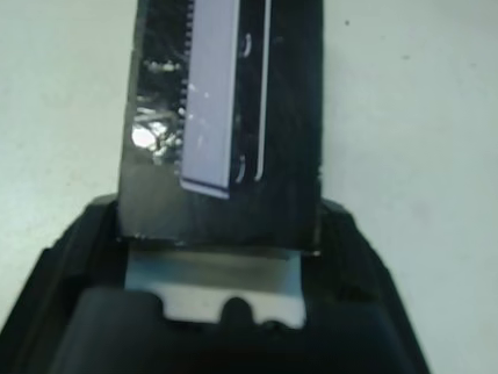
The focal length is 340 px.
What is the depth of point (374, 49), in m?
0.161
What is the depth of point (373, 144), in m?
0.148
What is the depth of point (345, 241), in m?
0.089
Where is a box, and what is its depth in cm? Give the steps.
Position in the image: (219, 93)
Edge pixels: (128, 97), (321, 102)
Size in pixels = sqrt((321 - 128)^2 + (102 - 97)^2) = 193 px
Physical size: about 5.7 cm
Depth = focal length * physical size / size in pixels = 340 * 5.7 / 193 = 10.0 cm
